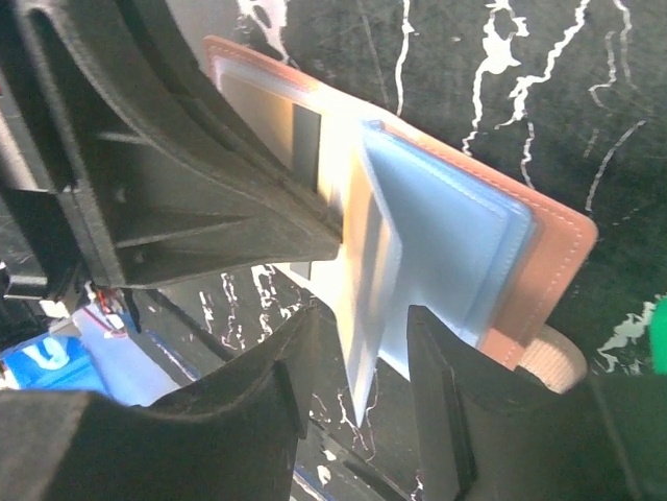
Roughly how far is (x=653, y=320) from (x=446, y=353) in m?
0.041

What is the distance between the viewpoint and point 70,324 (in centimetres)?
84.2

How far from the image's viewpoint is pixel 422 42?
0.420 feet

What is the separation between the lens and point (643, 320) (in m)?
0.117

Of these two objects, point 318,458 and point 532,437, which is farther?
point 318,458

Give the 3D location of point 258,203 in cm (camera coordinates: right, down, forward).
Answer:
(-2.5, -1.6, 15.7)

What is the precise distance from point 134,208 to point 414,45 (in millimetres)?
104

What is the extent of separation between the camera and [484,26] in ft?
0.373

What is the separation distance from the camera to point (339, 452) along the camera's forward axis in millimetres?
306

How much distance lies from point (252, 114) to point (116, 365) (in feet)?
2.232

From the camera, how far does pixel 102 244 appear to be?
0.485 feet

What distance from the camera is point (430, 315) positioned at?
0.412 feet

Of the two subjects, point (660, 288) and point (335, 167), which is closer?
point (660, 288)

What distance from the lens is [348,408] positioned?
0.858 feet

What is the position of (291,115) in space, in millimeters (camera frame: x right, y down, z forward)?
(-15, -50, 169)

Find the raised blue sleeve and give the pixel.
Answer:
(385, 262)

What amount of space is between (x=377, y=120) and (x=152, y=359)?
48.8cm

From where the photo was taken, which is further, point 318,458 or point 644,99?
point 318,458
